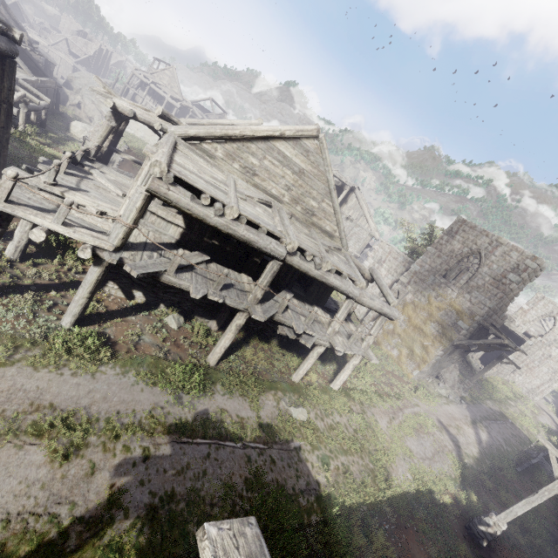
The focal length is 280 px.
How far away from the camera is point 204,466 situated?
7.13 m

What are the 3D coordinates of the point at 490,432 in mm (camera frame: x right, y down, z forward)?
(15239, 11092, 20109)

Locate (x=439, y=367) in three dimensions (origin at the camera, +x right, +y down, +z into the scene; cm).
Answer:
(1266, 696, 2195)

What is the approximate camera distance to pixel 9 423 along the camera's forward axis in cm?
551

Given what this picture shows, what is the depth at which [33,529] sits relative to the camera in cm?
462

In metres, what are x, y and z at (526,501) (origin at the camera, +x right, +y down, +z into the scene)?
(9.28, 8.36, 10.48)

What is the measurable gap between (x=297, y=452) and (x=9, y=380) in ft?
26.6

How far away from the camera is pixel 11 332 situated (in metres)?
7.04

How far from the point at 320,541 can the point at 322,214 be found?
10744 millimetres

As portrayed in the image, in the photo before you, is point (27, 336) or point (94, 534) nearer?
point (94, 534)

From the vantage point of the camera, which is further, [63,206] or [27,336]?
[27,336]

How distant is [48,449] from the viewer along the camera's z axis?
5559 mm

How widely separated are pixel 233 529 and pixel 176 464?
18.8 ft

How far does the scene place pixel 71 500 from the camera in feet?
16.9

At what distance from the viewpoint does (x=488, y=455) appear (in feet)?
57.0

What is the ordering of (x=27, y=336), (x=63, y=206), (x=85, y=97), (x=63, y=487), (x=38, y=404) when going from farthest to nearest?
(x=85, y=97) > (x=27, y=336) > (x=63, y=206) > (x=38, y=404) > (x=63, y=487)

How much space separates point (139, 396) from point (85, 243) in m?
4.26

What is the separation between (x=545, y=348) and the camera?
33125mm

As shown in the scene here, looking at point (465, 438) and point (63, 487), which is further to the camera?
point (465, 438)

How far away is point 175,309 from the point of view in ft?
37.6

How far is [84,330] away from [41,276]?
273cm

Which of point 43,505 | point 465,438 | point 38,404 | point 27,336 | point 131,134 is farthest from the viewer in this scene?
point 131,134

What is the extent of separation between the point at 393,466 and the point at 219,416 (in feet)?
26.6
